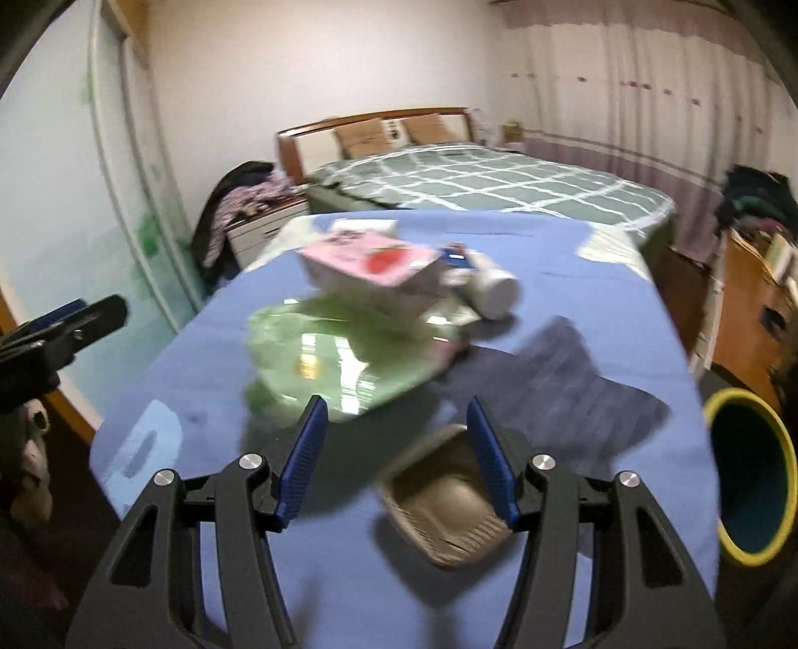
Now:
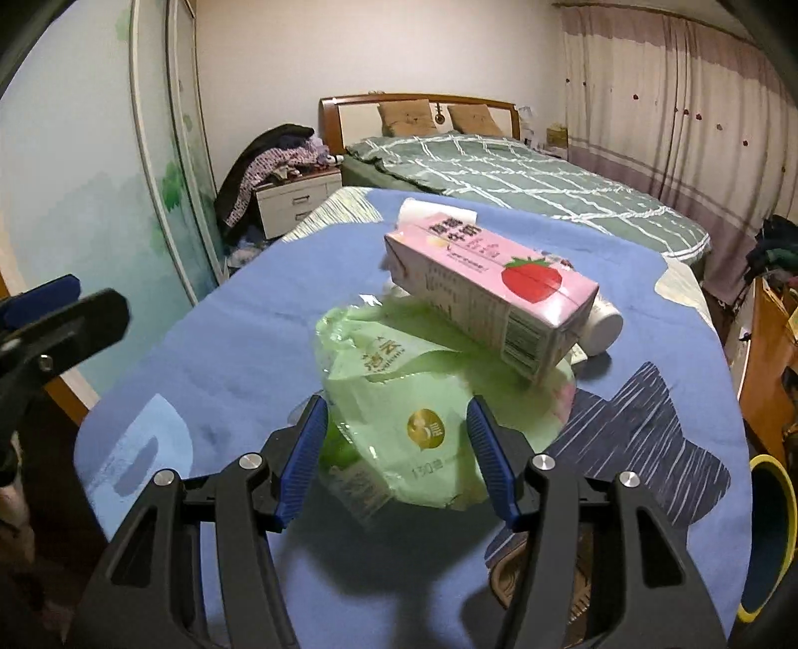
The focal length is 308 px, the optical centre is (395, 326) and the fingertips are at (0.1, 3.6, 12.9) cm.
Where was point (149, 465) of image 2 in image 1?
[150, 450]
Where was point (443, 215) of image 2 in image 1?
[342, 229]
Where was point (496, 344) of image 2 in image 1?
[370, 310]
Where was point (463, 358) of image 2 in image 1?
[349, 324]
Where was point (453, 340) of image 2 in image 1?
[345, 315]
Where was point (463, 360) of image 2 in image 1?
[349, 326]
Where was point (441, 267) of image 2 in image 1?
[328, 266]
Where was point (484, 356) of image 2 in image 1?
[365, 320]
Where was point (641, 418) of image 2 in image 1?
[552, 365]
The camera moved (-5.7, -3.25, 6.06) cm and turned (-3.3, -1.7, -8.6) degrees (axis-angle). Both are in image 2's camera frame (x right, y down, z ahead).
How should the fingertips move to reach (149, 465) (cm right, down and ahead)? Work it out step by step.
Same point in image 1: (150, 450)
Lens distortion: too large to triangulate
Estimated depth ≈ 15.2 cm
Right of the camera ≈ -18.0 cm
Down from the camera ≈ 10.1 cm
Offset = (right, down, depth) - fingertips = (-18.0, 10.1, 15.2) - (0.1, 3.6, 12.9) = (-18.1, 6.5, 2.3) cm
Between the fingers? no
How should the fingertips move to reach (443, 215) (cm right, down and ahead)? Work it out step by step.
Same point in image 1: (342, 229)
Lens distortion: too large to triangulate
Estimated depth ≈ 19.6 cm
Right of the camera ≈ 3.2 cm
Down from the camera ≈ -7.5 cm
Offset = (right, down, depth) - fingertips = (3.2, -7.5, 19.6) - (0.1, 3.6, 12.9) = (3.1, -11.1, 6.7) cm
Between the fingers? no
